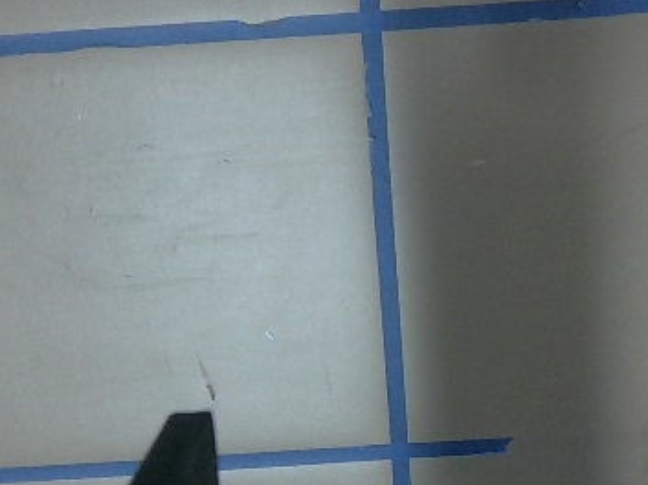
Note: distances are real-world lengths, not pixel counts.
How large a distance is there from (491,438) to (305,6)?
247 millimetres

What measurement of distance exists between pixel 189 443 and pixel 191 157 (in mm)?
316

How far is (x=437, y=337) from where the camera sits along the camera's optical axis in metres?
0.447

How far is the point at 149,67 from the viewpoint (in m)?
0.422

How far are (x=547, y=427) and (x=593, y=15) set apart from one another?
0.713ft

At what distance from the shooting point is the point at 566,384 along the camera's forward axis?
1.471ft

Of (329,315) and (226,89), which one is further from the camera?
(329,315)

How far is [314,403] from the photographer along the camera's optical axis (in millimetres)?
462

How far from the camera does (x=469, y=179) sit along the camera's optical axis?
16.68 inches

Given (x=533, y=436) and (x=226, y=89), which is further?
(x=533, y=436)

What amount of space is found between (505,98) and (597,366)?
152 millimetres

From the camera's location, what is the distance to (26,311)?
1.508 feet

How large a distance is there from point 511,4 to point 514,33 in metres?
0.014

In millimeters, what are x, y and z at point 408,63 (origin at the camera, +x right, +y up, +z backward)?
(41, 87, -411)

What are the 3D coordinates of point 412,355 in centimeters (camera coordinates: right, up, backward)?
(4.7, -6.0, -45.1)

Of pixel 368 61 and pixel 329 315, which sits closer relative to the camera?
pixel 368 61

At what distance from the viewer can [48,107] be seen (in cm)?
43.1

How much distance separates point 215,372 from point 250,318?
3.6 centimetres

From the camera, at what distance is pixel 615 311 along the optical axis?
436 millimetres

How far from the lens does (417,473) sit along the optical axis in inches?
18.44

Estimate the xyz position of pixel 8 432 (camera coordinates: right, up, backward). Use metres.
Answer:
(-0.170, -0.102, -0.479)
